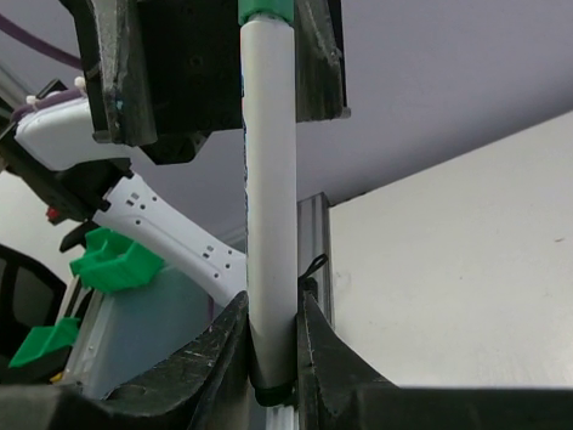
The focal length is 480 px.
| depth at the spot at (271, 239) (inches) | 4.5 |
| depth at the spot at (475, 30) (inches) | 27.0 |
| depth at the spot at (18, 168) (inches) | 18.8 |
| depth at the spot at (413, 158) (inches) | 32.8 |
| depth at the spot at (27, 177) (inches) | 19.2 |
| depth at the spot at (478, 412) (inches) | 1.3 |
